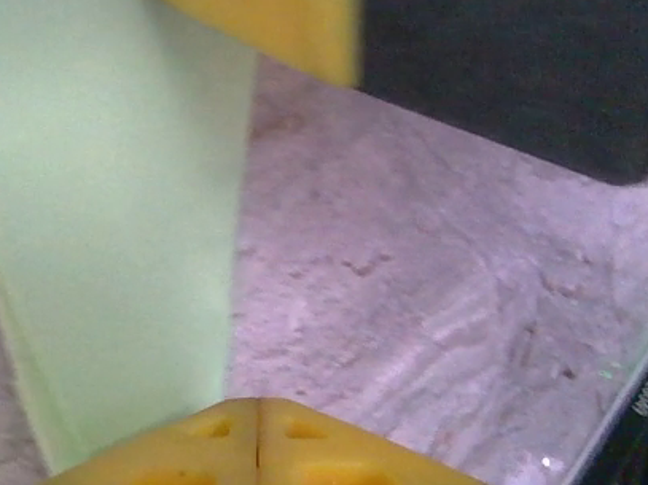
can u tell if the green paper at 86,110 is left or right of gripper left
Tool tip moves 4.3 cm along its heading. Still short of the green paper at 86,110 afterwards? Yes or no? no
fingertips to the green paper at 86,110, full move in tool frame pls 2.4 cm to the left / 4.4 cm up / 1.8 cm forward
